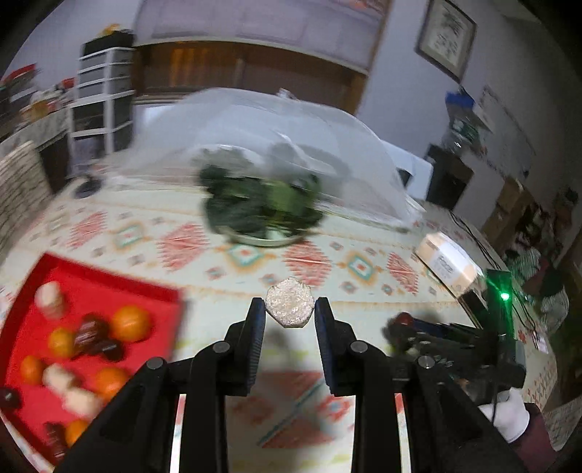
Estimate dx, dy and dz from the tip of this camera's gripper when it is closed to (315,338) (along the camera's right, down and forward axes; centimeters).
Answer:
(2.8, 6.8, 10.3)

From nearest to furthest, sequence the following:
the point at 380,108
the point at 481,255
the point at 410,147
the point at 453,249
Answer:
1. the point at 453,249
2. the point at 481,255
3. the point at 380,108
4. the point at 410,147

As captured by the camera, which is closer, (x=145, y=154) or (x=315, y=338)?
(x=315, y=338)

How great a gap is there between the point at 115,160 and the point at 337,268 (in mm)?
598

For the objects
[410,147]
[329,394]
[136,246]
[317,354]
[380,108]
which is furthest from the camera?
[410,147]

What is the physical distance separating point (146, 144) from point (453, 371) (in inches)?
23.04

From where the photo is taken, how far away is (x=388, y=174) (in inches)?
17.36

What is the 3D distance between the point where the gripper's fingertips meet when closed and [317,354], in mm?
124

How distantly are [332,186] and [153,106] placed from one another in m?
1.384

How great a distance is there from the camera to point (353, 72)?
3.500ft

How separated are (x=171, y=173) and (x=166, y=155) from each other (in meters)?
0.045

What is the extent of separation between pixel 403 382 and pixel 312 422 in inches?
5.99

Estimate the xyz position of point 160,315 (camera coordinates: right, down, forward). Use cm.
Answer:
(-13.7, 7.3, 20.0)

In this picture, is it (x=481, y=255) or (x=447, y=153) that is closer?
(x=481, y=255)

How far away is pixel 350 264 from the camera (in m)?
0.344

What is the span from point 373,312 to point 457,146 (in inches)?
65.60

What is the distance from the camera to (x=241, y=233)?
0.301 metres

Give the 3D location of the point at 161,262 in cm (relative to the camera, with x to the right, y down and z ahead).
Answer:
(-16.6, 2.1, 25.5)

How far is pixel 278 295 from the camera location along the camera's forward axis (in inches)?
4.62

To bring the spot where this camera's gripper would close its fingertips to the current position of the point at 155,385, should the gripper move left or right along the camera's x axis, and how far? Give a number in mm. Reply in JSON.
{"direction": "left", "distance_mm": 43}

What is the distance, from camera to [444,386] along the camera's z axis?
0.051 m

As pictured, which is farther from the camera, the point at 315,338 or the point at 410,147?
the point at 410,147

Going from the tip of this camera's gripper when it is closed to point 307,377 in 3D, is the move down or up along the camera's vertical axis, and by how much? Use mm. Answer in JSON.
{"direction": "down", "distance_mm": 97}

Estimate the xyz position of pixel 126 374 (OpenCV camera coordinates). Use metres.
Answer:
(-0.140, 0.110, 0.129)

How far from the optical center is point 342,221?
0.442 metres

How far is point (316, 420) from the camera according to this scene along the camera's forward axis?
0.532ft

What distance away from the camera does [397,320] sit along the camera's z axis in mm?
243
